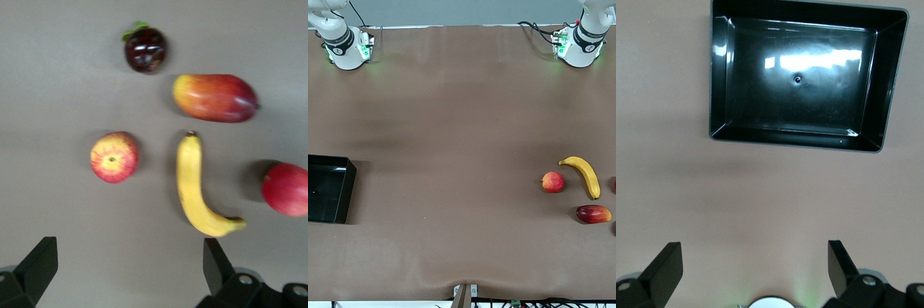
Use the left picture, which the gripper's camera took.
[request] Find the depth of the curved yellow banana at column 198, row 186. A rough figure will do.
[reply] about 0.39m
[request] How much does the oblong red fruit at column 216, row 97 measure along its longest side? A rough figure will do.
[reply] about 0.12m
[request] The apple at column 115, row 157 — depth? A rough figure will do.
[reply] about 0.35m
[request] Any idea how wide the small dark fruit at column 145, row 49 is? A rough figure will do.
[reply] about 0.06m
[request] The oblong red fruit at column 216, row 97 width? A rough figure will do.
[reply] about 0.06m
[request] From where this photo was taken, how far away is the small dark fruit at column 145, row 49? A rough figure will do.
[reply] about 0.33m
